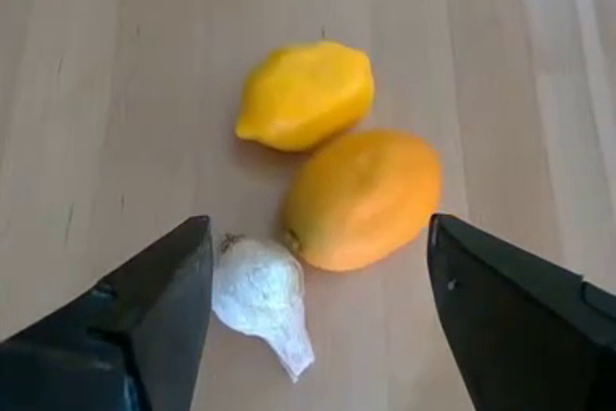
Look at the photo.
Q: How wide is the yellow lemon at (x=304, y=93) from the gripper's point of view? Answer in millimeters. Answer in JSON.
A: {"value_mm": 62}
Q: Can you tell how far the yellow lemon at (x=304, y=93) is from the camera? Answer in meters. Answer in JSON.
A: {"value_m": 0.232}
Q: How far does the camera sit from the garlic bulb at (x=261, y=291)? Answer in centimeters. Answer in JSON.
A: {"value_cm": 20.8}
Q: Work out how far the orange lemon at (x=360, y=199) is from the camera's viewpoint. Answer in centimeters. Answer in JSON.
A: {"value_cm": 20.9}
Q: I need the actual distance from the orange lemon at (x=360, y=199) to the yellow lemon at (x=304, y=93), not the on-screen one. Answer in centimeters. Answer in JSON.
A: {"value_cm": 5.4}
